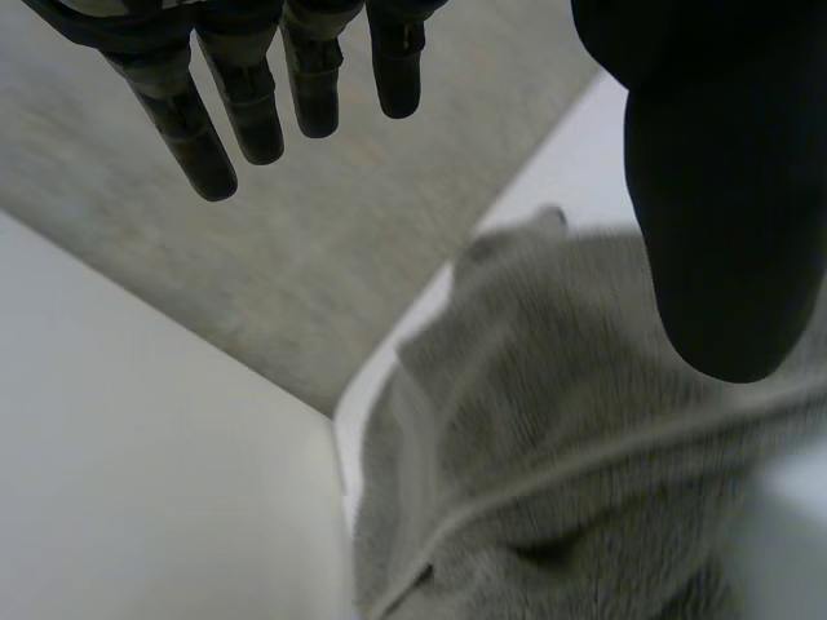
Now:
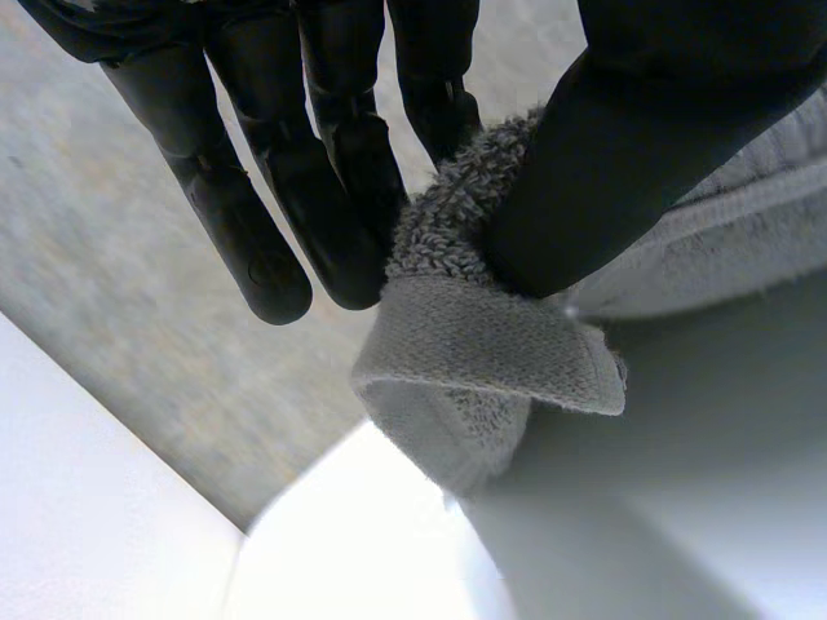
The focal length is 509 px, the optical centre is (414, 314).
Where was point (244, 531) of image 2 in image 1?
[330, 416]
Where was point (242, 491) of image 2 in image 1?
[316, 377]
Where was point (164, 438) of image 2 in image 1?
[222, 333]
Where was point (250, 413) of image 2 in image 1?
[310, 291]
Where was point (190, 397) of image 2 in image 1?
[241, 282]
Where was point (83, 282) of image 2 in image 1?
[88, 165]
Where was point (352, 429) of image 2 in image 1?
[422, 291]
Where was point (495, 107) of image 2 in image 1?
out of view
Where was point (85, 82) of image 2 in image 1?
out of view
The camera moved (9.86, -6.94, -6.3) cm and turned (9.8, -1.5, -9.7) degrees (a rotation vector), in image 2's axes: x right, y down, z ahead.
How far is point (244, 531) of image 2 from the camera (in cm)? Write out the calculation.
Match in image 1: (330, 416)
Lens distortion: small
Without the rotation = (330, 416) rotated by (-9.8, 1.5, 9.7) degrees = (316, 494)
Parallax in x = 316 - 244 = 72 px
Pixels from centre = 316 - 414 = -98 px
Depth = (focal length * move right - pixels from centre * move ahead) / parallax = (509 * 9.86 - (-98) * (-6.3)) / 72 = (5018.74 - 617.4) / 72 = 4401.34 / 72 = 61.1 cm
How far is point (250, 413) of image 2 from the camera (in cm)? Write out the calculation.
Match in image 1: (310, 291)
Lens distortion: small
Without the rotation = (310, 291) rotated by (-9.8, 1.5, 9.7) degrees = (321, 362)
Parallax in x = 321 - 250 = 71 px
Pixels from centre = 321 - 414 = -93 px
Depth = (focal length * move right - pixels from centre * move ahead) / parallax = (509 * 9.86 - (-93) * (-6.3)) / 71 = (5018.74 - 585.9) / 71 = 4432.84 / 71 = 62.4 cm
